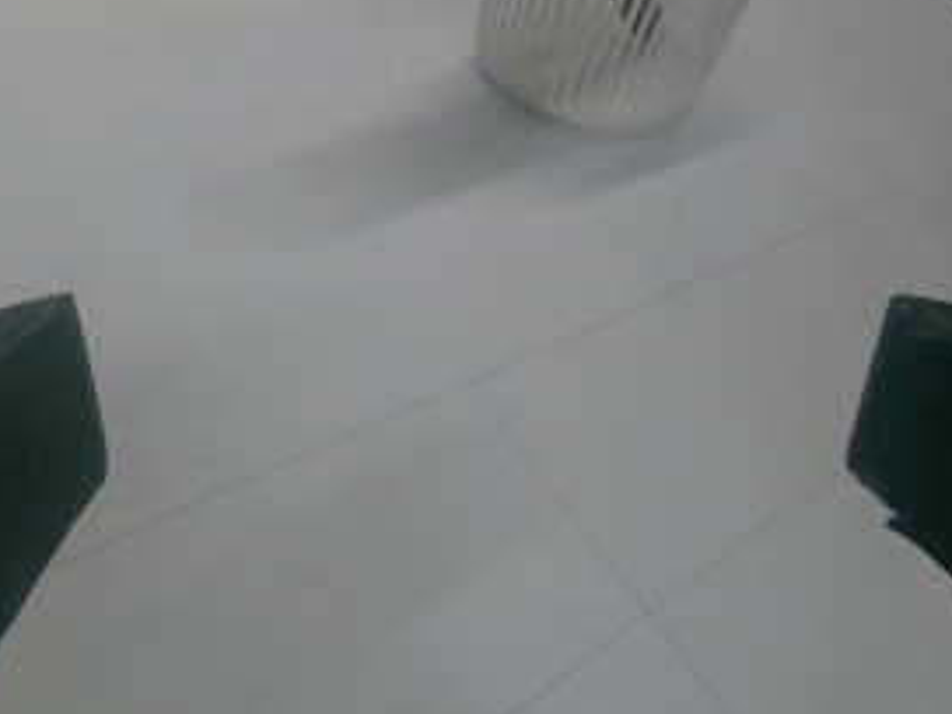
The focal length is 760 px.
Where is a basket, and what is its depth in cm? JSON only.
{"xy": [607, 36], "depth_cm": 31.9}
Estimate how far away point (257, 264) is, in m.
0.272
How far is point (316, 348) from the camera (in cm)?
25.4
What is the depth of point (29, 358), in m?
0.075
